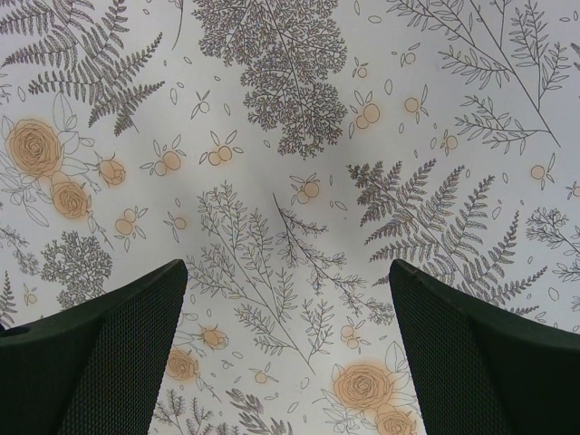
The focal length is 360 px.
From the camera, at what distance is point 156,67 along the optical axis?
0.223 metres

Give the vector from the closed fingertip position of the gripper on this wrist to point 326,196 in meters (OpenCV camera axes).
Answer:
(0.025, -0.036, 0.083)

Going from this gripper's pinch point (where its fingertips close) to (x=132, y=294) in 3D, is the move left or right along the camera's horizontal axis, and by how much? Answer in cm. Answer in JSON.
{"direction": "left", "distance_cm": 4.4}

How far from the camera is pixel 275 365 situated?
26.6cm

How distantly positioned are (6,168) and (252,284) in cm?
19.2

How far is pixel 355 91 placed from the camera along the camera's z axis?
215 millimetres

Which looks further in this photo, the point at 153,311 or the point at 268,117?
the point at 268,117

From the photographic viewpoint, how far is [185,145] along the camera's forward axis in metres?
0.233

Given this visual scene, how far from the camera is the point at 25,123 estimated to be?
0.786ft

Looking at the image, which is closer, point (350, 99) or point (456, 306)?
point (456, 306)

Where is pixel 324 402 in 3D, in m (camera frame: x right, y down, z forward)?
(0.026, 0.138, 0.270)

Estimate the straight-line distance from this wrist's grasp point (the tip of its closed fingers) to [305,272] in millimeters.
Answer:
99

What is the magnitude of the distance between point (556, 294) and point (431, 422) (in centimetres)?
18.5

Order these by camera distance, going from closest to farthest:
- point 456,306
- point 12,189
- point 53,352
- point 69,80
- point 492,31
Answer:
point 53,352
point 456,306
point 492,31
point 69,80
point 12,189

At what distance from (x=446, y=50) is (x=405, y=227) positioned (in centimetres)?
10.8

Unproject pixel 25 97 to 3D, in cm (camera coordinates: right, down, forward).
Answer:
(-17.7, -8.3, 23.5)

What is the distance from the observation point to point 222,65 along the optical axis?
0.717 ft

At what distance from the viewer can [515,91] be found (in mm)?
206

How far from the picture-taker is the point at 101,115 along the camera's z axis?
0.233 m

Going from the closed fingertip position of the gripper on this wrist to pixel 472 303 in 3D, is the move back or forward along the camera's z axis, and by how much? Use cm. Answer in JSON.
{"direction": "back", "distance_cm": 5.2}

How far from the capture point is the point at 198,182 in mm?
238

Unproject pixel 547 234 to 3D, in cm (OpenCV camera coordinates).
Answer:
(16.4, 0.8, 22.4)

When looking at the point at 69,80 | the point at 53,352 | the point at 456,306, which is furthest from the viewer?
the point at 69,80

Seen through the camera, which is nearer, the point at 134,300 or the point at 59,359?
the point at 59,359

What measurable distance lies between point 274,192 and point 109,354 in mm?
160

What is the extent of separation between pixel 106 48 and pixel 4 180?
12.3cm

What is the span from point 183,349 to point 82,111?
0.601ft
